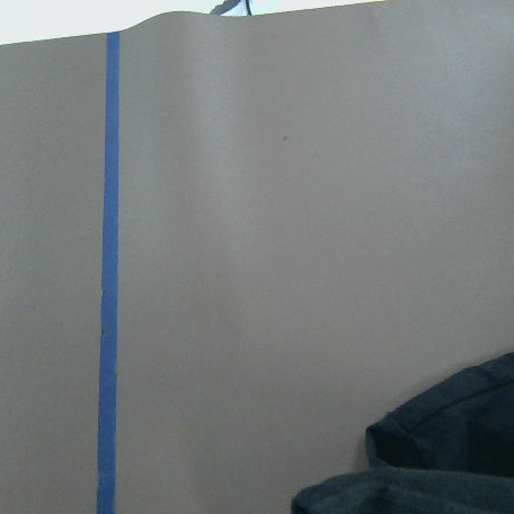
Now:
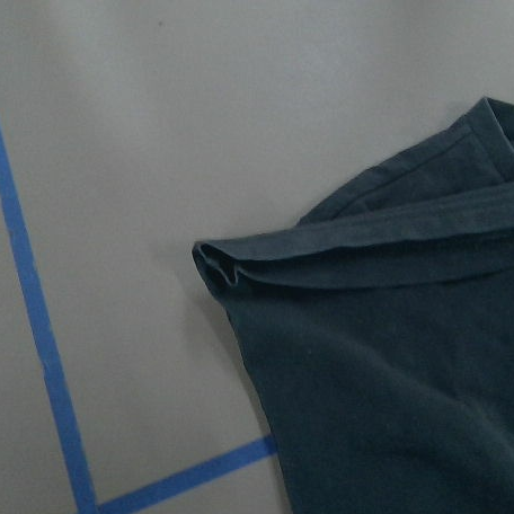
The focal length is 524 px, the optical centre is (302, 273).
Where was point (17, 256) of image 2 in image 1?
[104, 355]
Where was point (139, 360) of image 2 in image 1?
[186, 491]
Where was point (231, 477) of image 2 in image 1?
out of view
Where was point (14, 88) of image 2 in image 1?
[140, 185]
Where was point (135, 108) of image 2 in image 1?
[243, 227]
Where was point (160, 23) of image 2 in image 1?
[287, 142]
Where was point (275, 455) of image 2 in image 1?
out of view
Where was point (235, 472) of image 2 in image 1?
out of view
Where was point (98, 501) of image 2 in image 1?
out of view
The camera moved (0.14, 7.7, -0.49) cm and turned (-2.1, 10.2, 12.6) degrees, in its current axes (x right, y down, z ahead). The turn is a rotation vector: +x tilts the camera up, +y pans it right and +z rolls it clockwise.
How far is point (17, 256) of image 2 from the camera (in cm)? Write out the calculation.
In image 1: (104, 355)
Lens distortion: small
Corrected for the turn = (104, 355) rotated by (2.1, -10.2, -12.6) degrees = (14, 397)
Parallax in y = 397 − 256 = 141 px
Pixels from centre = 397 − 273 = 124 px
Depth = (focal length × move down − pixels from centre × move ahead) / parallax = (524 × 7.7 − 124 × (-0.49)) / 141 = (4034.8 − (-60.76)) / 141 = 4095.56 / 141 = 29.0 cm
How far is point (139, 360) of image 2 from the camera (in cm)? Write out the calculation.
In image 1: (186, 491)
Lens distortion: small
Corrected for the turn = (186, 491) rotated by (2.1, -10.2, -12.6) degrees = (138, 510)
Parallax in y = 510 − 360 = 150 px
Pixels from centre = 510 − 273 = 237 px
Depth = (focal length × move down − pixels from centre × move ahead) / parallax = (524 × 7.7 − 237 × (-0.49)) / 150 = (4034.8 − (-116.13)) / 150 = 4150.93 / 150 = 27.7 cm
